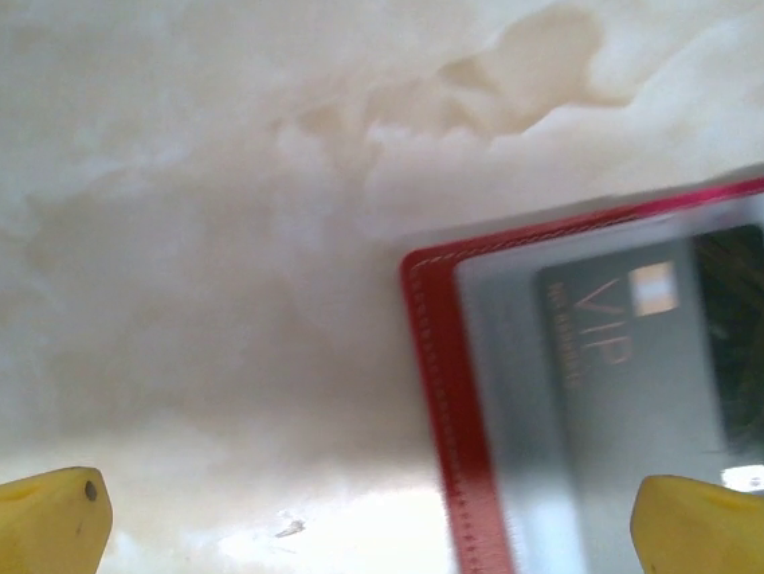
1. Check the distance from my fingertips to the wallet at pixel (433, 409). Round it.
4 cm.
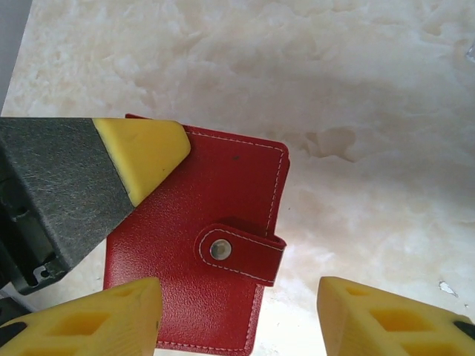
2. Check the distance from my fingertips to the card holder at pixel (215, 200). Round it.
5 cm.
